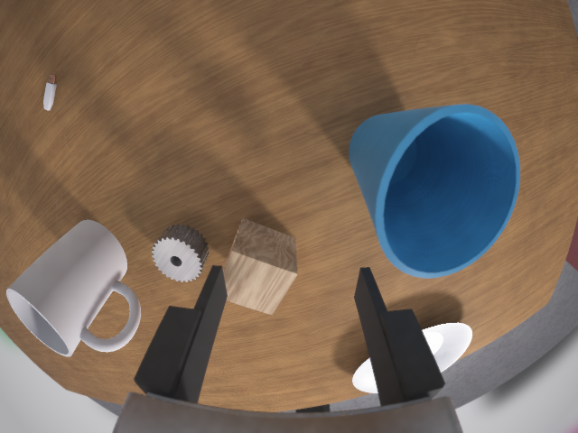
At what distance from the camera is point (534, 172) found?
0.507ft

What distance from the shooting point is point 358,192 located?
0.17m

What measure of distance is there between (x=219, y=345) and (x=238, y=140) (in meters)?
0.22

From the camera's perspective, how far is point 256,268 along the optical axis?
142 mm

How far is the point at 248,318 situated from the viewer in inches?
8.75

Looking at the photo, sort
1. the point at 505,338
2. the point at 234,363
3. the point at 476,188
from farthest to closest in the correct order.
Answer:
1. the point at 505,338
2. the point at 234,363
3. the point at 476,188

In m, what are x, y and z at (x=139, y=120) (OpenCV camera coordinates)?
(-0.102, -0.066, 0.139)

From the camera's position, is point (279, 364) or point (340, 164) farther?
point (279, 364)

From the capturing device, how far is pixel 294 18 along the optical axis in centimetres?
11.4

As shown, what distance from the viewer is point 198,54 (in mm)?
123

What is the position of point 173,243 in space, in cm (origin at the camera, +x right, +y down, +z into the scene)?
(-8.0, 1.8, 15.9)

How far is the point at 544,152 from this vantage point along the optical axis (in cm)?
14.5

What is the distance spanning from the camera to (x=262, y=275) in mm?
145

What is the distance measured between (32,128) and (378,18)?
0.30 meters

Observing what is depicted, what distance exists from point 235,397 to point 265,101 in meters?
0.41

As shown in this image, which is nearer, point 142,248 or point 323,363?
point 142,248

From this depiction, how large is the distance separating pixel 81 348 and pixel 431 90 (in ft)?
1.93
